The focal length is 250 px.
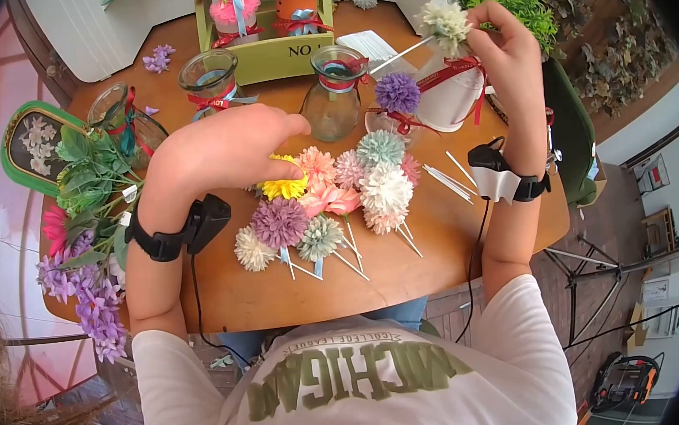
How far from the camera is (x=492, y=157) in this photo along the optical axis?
22.9 centimetres

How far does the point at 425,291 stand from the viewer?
13.65 inches

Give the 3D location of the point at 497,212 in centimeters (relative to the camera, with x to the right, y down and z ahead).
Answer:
(20.6, 0.0, 28.6)

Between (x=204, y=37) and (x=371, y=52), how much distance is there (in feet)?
1.056

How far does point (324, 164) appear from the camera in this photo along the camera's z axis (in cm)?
33.3

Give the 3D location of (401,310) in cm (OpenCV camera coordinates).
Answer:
(14.6, 22.9, 55.1)

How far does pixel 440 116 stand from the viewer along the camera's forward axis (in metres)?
0.402

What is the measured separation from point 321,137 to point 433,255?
9.67 inches

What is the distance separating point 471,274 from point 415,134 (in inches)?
9.60

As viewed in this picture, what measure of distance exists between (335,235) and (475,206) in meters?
0.257

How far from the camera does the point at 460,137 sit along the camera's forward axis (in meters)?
0.460

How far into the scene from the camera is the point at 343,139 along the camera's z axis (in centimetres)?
38.5

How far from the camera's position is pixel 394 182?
11.19 inches

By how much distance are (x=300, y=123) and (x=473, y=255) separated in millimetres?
314

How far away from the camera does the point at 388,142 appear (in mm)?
312

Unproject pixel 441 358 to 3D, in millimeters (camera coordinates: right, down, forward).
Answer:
(108, 151, 217)

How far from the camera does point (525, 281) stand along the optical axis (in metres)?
0.249
